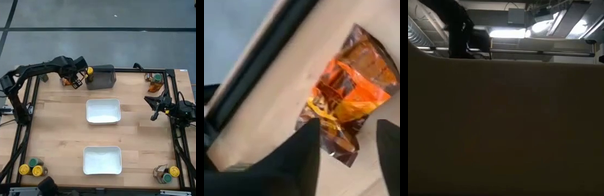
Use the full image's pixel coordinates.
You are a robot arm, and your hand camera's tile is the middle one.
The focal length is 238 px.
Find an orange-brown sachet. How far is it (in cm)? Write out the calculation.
Location: (352, 94)
Edges: (321, 75), (374, 109)
Apparent size = sqrt((374 - 321)^2 + (109 - 75)^2) = 63 px
Physical size ≈ 5.1 cm
Distance = focal length * physical size / apparent size = 238 * 5.1 / 63 = 19.3 cm
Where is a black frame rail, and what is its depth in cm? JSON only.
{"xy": [269, 43], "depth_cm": 24.3}
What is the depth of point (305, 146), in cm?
7.6
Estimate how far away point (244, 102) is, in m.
0.280
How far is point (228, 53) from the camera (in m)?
1.413
